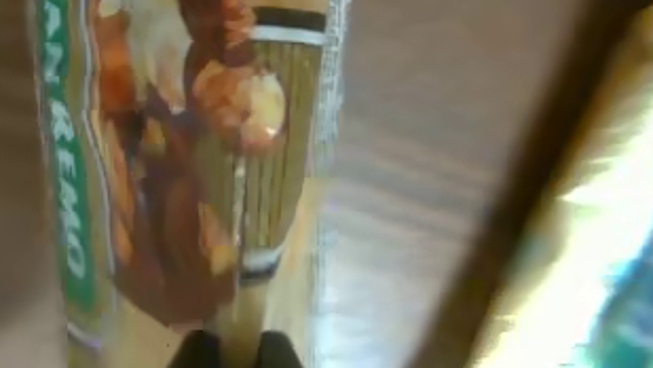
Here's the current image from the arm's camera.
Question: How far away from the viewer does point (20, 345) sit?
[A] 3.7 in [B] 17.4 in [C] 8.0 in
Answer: [C]

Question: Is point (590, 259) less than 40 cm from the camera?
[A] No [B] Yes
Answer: [B]

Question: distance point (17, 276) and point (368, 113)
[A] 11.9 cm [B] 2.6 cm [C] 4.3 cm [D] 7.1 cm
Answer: [A]

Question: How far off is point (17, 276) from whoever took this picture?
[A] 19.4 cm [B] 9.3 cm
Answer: [A]

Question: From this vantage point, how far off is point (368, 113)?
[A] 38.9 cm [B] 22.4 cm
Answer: [B]

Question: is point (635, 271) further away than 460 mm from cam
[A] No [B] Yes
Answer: [A]

